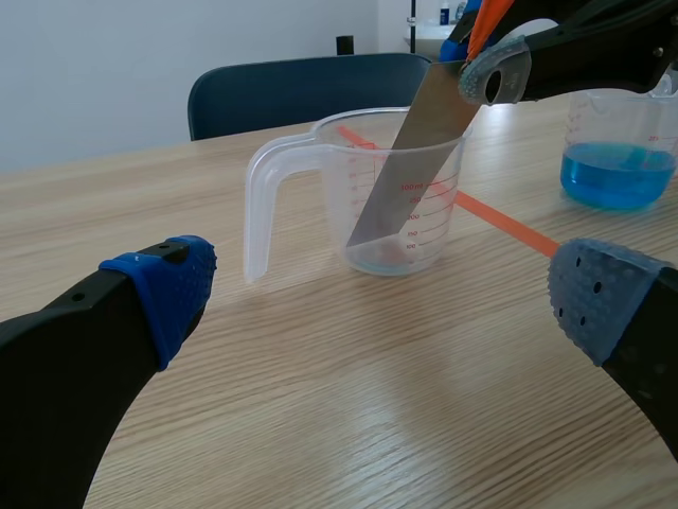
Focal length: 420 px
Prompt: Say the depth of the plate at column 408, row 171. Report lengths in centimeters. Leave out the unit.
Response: 21.3

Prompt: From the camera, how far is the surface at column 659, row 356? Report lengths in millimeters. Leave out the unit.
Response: 79

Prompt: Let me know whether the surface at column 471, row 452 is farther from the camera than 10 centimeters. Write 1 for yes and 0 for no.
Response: 1

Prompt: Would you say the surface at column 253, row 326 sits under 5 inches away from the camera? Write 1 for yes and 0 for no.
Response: 0

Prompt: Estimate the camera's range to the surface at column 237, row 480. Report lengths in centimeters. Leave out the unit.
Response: 15.5

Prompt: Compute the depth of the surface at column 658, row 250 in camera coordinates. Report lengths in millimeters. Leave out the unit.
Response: 279

